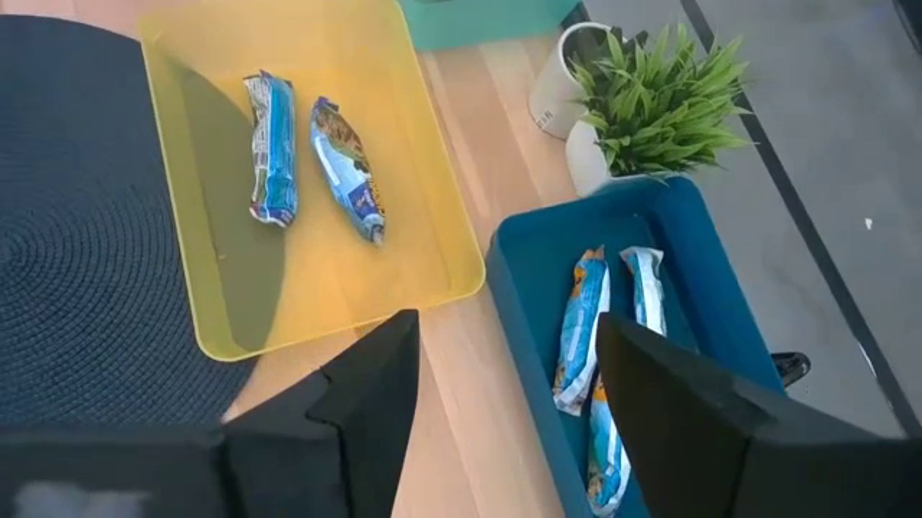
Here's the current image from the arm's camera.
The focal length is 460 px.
<question>How close are the fingertips to the yellow tray at (290,285), distance-wise (cm)?</question>
<answer>28.6 cm</answer>
<question>Before grasping the blue tray at (644,213), does the gripper need to go left? (Y/N)</question>
<answer>N</answer>
<question>With 10 cm more along my pointing direction, would I still be short of the blue tray at (644,213)? (Y/N)</question>
<answer>Y</answer>
